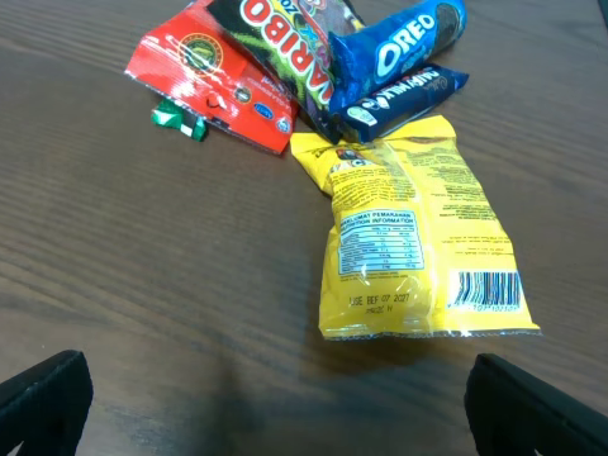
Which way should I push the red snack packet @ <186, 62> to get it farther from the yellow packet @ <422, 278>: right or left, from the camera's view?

left

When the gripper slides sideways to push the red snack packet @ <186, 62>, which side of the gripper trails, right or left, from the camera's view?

right

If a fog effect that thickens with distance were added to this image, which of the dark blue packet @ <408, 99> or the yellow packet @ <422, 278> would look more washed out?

the dark blue packet

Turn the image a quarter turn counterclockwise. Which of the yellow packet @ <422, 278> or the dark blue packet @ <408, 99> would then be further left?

the dark blue packet

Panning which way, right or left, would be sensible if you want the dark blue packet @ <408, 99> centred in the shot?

right

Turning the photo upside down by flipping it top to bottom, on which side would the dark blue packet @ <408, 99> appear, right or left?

right

